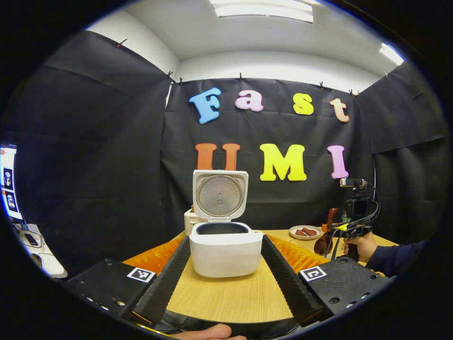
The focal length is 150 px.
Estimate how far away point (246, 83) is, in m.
1.080
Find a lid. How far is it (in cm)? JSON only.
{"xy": [219, 184], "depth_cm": 61.2}
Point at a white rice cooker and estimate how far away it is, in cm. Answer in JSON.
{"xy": [225, 243], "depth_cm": 35.2}
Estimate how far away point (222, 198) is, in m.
0.628
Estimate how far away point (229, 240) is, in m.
0.368
